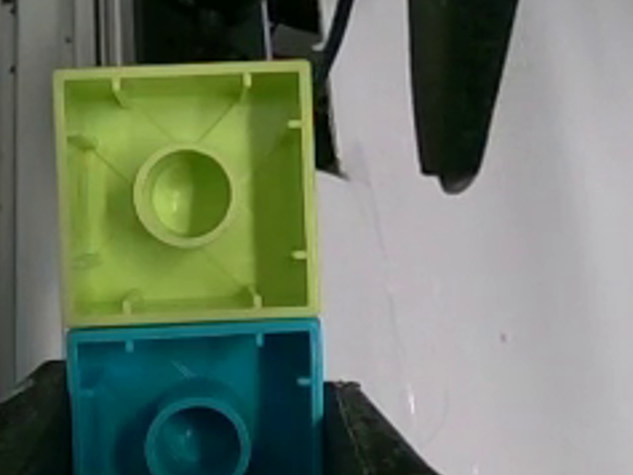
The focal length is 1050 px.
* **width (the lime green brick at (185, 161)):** 3.2 centimetres
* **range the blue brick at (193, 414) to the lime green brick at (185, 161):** 3.2 centimetres
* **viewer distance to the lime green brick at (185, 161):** 13.3 centimetres
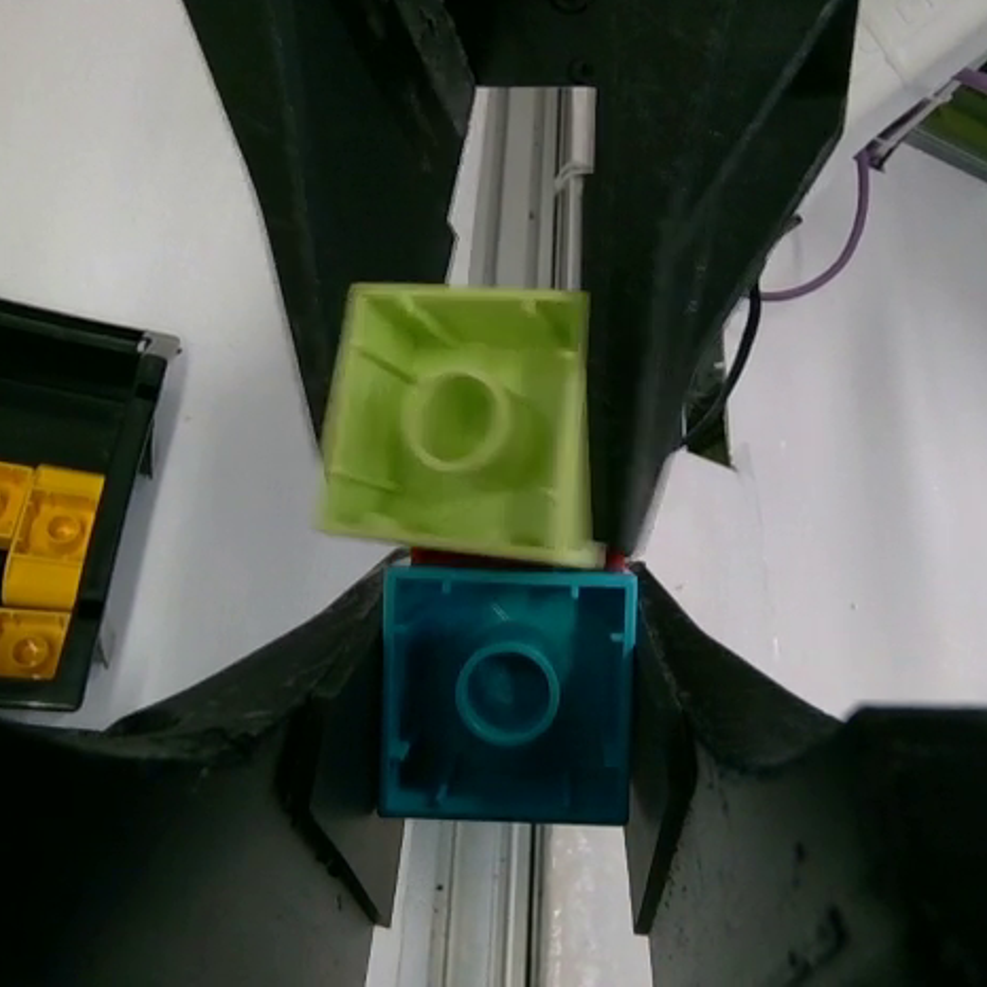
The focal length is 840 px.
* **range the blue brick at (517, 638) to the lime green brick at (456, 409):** 2.9 centimetres
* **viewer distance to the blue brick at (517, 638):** 10.2 centimetres
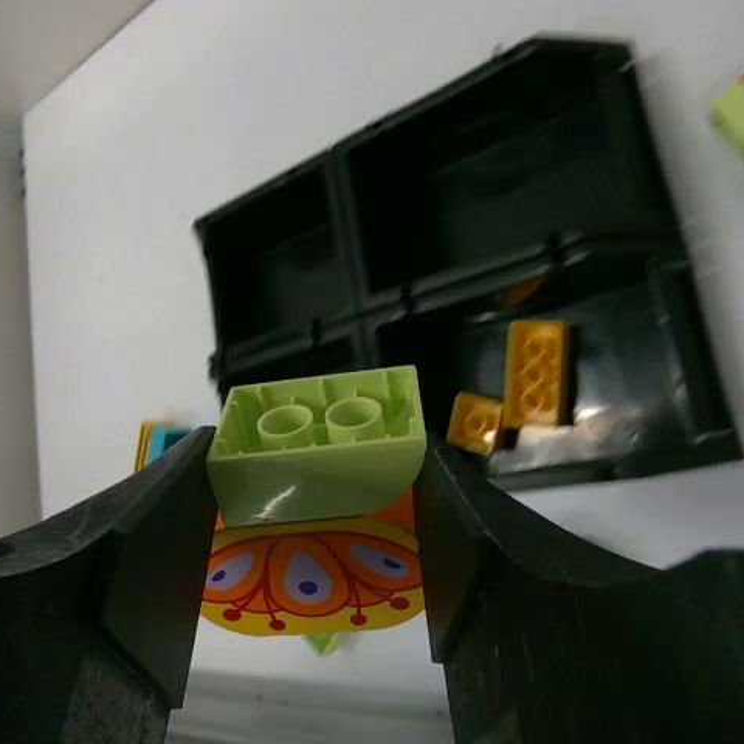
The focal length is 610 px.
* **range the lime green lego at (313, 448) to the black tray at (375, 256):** 27.9 centimetres
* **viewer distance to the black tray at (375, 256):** 39.4 centimetres
